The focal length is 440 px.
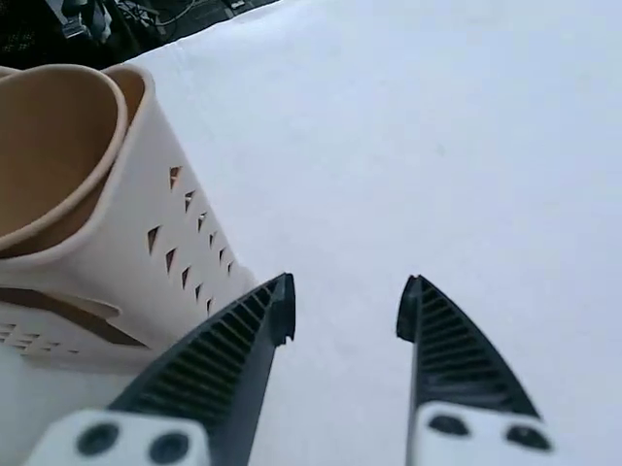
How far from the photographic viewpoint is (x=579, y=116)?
0.996 feet

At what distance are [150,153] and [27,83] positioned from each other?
0.168ft

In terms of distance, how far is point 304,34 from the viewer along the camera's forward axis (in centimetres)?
39.0

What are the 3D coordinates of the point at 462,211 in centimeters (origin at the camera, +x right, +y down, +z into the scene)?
(9.9, -1.0, 28.1)

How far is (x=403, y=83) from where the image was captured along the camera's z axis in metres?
0.343

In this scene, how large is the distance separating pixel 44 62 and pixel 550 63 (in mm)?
559

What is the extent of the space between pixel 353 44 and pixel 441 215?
0.180 meters

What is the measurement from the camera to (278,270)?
278mm

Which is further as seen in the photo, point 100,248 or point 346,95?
point 346,95

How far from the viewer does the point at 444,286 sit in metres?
0.258

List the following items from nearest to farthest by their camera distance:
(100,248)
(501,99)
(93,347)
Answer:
(100,248), (93,347), (501,99)

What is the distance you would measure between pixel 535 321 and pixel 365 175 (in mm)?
137

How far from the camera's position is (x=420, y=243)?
0.898 ft

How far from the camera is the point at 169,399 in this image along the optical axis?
8.5cm

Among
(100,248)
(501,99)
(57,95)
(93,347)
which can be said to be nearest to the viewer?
(100,248)

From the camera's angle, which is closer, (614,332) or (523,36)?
(614,332)

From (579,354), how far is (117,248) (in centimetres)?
22.8

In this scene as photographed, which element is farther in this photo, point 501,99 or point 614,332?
point 501,99

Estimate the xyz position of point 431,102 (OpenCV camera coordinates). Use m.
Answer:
(0.094, -0.092, 0.329)

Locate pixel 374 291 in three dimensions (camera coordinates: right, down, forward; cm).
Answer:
(4.1, 3.9, 26.2)

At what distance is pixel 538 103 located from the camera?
12.37 inches

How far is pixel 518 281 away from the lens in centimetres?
25.3

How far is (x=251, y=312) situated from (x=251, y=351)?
16mm
